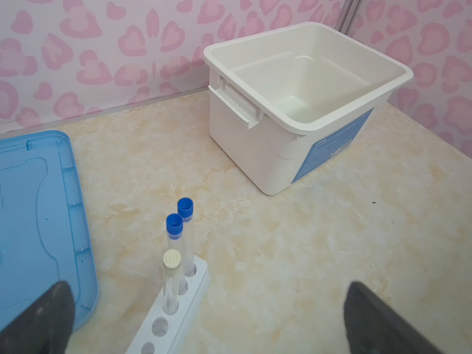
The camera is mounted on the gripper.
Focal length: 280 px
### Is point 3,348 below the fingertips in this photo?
Yes.

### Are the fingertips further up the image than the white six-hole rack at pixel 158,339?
Yes.

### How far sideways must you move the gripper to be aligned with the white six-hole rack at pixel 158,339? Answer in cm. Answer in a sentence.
It comes to 4.6 cm left.

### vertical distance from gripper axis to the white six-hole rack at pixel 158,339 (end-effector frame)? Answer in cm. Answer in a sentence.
That's 21.6 cm down, gripper frame.

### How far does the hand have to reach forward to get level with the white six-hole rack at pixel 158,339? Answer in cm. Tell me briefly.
Close to 11.1 cm.

